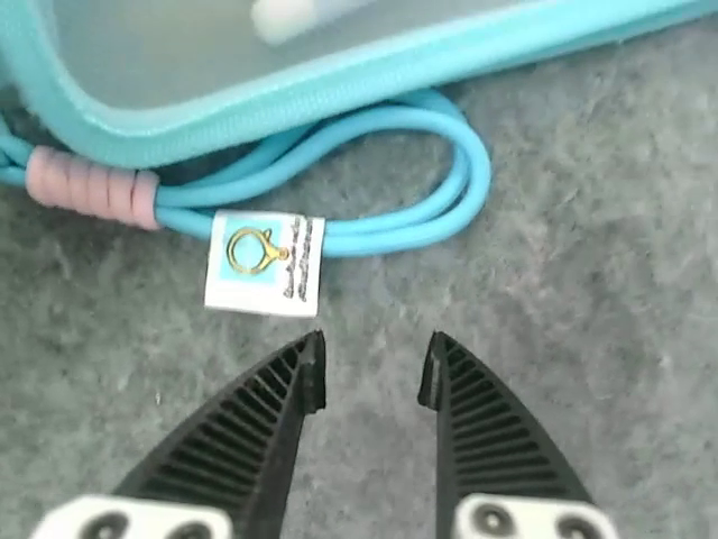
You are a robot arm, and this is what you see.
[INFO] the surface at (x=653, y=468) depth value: 17.2 cm
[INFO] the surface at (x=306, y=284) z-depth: 14.8 cm
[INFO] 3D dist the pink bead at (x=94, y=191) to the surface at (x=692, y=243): 18.2 cm
